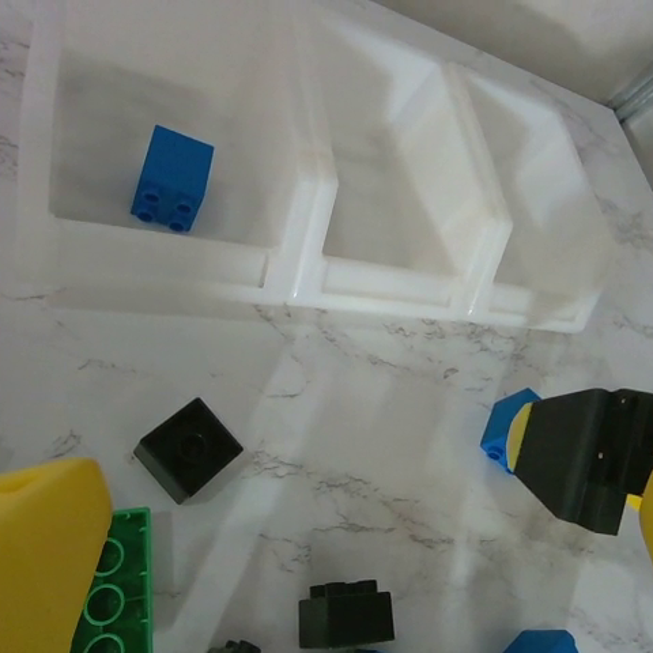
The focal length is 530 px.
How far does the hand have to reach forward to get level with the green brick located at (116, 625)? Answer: Approximately 4 centimetres
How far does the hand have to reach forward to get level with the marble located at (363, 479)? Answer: Approximately 14 centimetres
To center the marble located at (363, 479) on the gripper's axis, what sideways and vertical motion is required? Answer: 1 centimetre to the left, 14 centimetres down
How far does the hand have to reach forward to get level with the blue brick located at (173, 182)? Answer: Approximately 20 centimetres
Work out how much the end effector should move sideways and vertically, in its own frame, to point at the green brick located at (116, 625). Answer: 9 centimetres to the left, 11 centimetres down
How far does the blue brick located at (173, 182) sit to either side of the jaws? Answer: 10 centimetres to the left
